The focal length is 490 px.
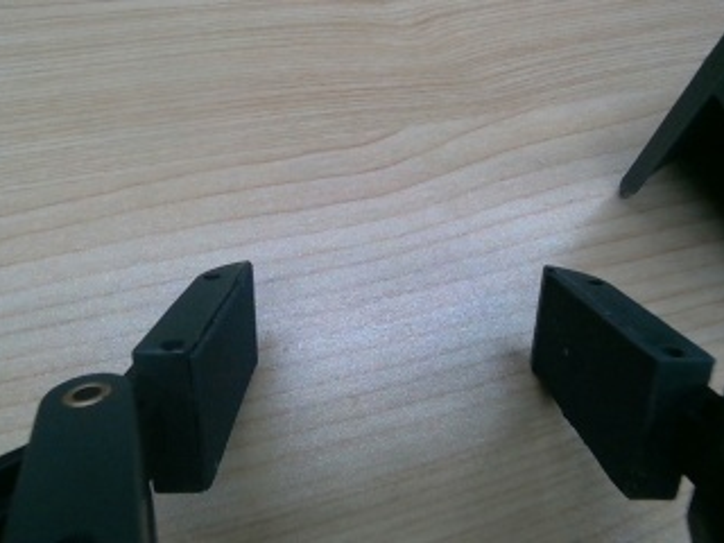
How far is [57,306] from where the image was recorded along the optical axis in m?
0.110

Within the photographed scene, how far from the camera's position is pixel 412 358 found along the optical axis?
4.26 inches

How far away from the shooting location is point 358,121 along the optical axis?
14.3cm

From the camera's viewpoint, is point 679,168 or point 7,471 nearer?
point 7,471

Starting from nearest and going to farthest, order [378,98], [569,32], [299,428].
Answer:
[299,428] < [378,98] < [569,32]

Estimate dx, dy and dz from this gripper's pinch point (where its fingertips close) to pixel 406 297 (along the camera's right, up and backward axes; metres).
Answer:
(0.004, 0.001, -0.002)

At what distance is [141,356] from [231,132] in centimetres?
9.0

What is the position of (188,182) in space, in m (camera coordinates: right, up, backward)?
(-0.046, 0.024, -0.130)

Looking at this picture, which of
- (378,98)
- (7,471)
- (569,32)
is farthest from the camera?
(569,32)

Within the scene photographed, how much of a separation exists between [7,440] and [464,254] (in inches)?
4.19

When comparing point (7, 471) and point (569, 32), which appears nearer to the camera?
point (7, 471)

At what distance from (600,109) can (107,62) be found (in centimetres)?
15.3

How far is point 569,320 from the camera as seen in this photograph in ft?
0.268

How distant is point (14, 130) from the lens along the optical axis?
0.448 feet

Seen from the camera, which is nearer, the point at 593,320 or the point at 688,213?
the point at 593,320

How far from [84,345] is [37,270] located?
0.025 meters

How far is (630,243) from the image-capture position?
125 millimetres

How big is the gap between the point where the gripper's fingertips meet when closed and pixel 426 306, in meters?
0.008

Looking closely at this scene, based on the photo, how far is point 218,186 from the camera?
12.9 cm

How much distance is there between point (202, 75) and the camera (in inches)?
5.92

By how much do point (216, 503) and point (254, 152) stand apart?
0.089 meters

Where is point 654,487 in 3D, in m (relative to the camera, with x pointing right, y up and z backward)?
(0.040, -0.029, -0.067)

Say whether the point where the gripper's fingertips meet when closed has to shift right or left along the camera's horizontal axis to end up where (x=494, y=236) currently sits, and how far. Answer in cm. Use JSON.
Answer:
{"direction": "right", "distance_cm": 2.7}

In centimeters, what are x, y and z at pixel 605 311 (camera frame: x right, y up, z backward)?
(3.6, -0.6, -7.5)

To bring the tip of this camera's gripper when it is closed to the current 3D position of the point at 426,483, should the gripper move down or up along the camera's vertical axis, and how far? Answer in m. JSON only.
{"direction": "down", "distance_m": 0.034}

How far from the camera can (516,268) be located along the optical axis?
4.74 inches

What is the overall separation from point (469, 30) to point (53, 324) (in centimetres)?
15.3
